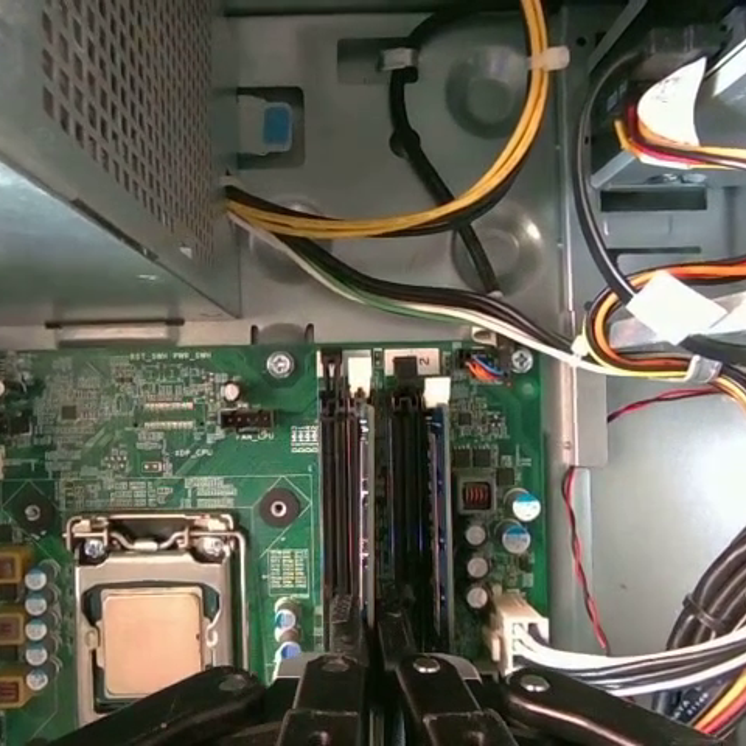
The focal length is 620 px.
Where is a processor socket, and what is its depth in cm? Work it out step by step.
Position in the image: (154, 637)
Edge pixels: (101, 644), (202, 641)
Span in the image = √((202 - 101)² + (644 - 641)²) = 101 px
Physical span ≈ 3.0 cm
Depth = focal length · physical span / span in the image = 620 · 3.0 / 101 = 18.4 cm
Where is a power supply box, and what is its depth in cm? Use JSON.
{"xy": [70, 140], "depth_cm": 7.1}
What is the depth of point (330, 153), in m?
0.197
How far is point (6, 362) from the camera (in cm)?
18.7
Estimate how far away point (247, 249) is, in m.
0.194
